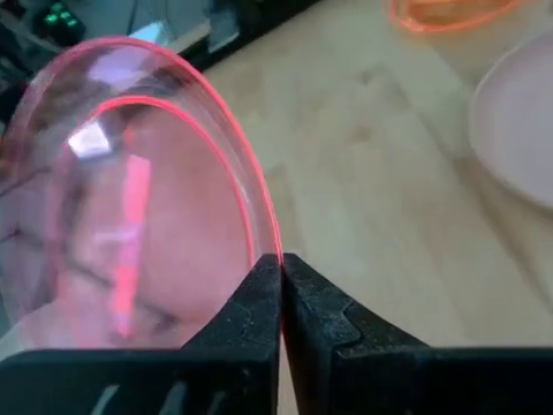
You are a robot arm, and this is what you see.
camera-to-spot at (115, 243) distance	15.5 cm.
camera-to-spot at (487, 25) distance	38.0 cm.
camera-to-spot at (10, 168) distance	16.0 cm.
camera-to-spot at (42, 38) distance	357.7 cm.
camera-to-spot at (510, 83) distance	31.8 cm.
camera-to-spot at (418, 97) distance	37.0 cm.
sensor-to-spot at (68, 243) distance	16.4 cm.
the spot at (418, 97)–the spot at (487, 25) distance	10.0 cm.
